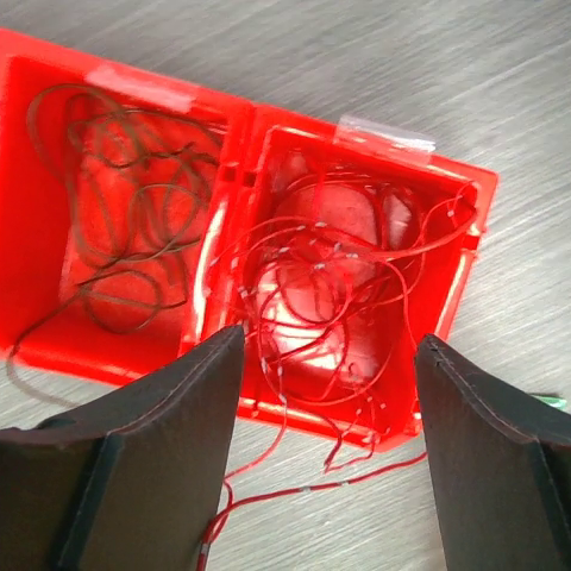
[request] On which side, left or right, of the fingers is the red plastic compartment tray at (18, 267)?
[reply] left
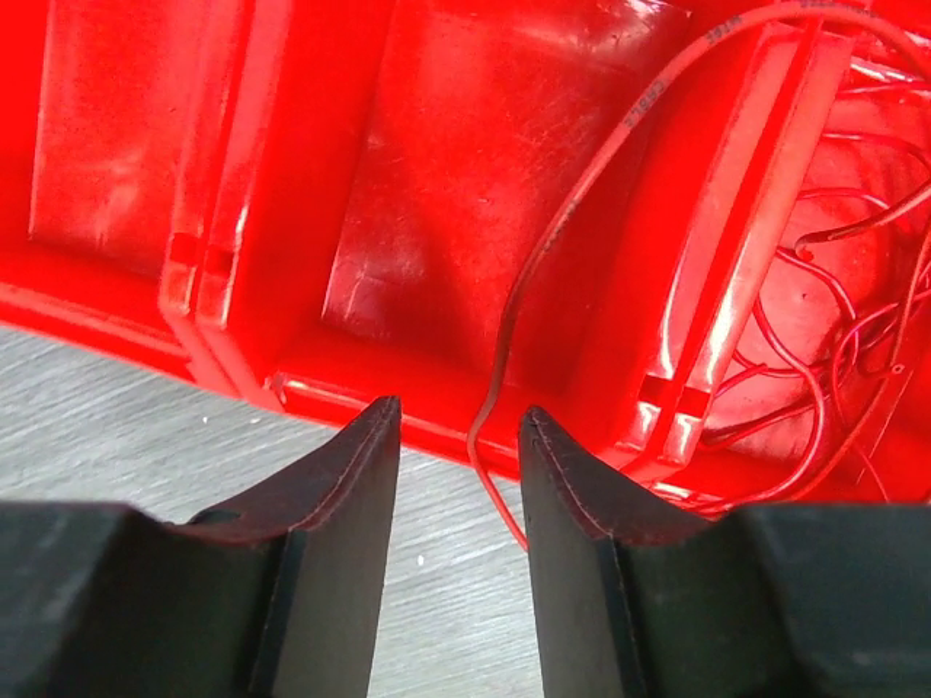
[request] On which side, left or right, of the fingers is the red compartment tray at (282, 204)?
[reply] left
